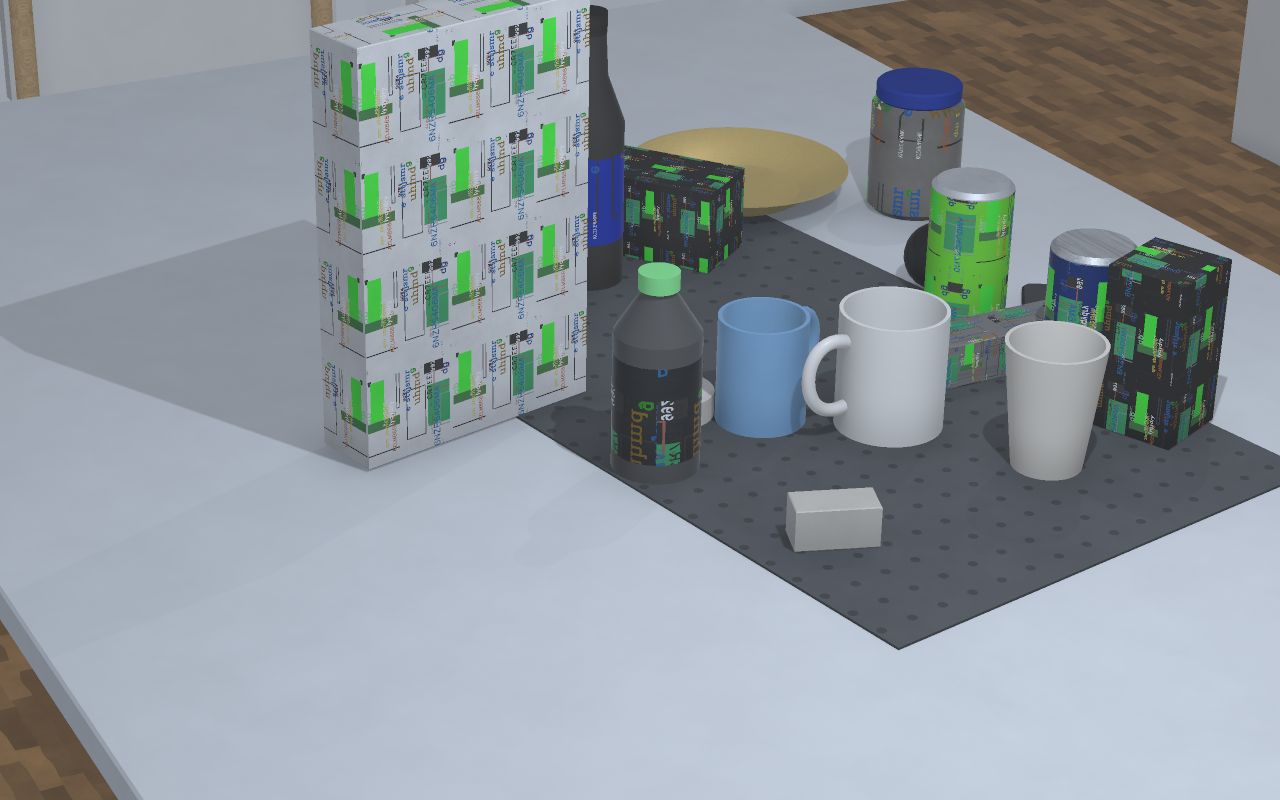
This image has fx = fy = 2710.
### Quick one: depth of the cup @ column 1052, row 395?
approximately 6.3 ft

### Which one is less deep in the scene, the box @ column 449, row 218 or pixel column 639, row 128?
the box @ column 449, row 218

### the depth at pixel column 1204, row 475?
approximately 6.4 ft

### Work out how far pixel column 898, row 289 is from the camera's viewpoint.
approximately 6.6 ft

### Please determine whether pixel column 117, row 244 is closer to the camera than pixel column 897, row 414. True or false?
false

